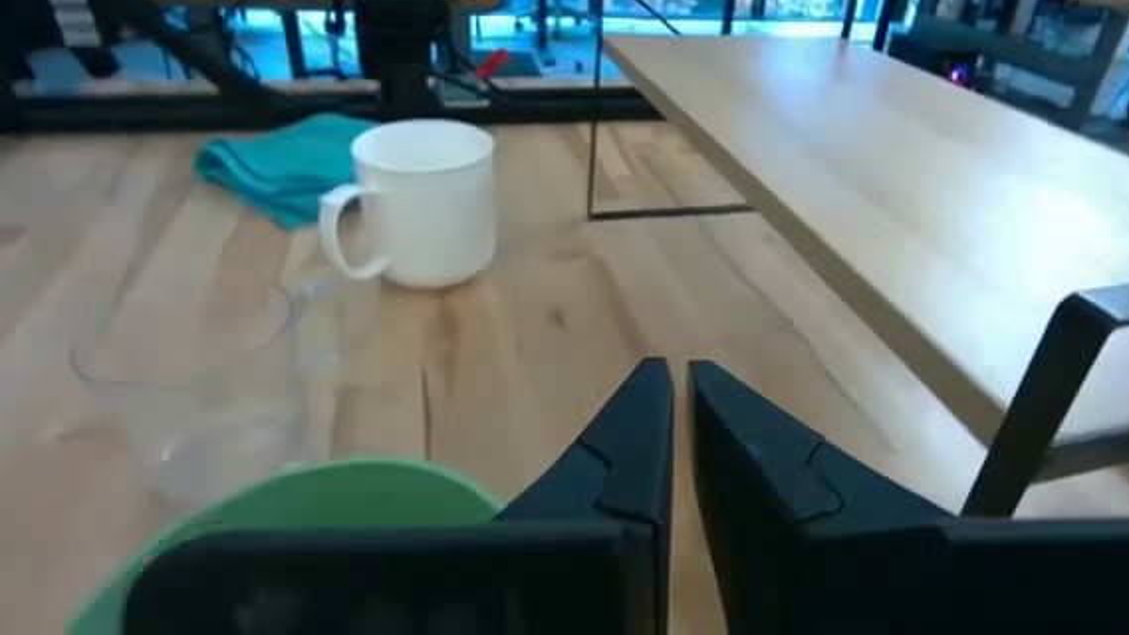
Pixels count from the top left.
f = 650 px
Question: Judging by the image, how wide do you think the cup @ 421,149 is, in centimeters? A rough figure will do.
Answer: 10 centimeters

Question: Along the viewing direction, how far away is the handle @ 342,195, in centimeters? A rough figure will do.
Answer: 36 centimeters

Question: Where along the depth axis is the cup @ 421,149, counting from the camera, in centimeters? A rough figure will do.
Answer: 42 centimeters

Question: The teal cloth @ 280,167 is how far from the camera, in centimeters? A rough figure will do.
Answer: 54 centimeters

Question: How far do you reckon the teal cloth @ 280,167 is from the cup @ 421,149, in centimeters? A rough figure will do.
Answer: 20 centimeters

